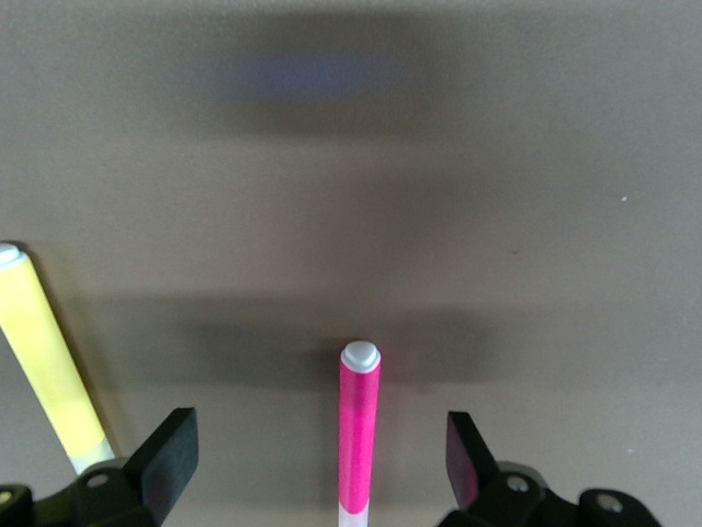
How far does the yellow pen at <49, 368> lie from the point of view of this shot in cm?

16.3 centimeters.

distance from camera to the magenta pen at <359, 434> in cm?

17.9 centimeters.

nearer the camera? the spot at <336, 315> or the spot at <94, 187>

The spot at <94, 187>.

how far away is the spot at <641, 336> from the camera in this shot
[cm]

16.9 centimeters.

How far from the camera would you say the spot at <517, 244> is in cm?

14.9 centimeters.

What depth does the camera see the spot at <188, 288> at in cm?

15.7 centimeters.

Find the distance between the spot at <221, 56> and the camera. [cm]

12.0 centimeters.

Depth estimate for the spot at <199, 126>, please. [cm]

12.9 centimeters.

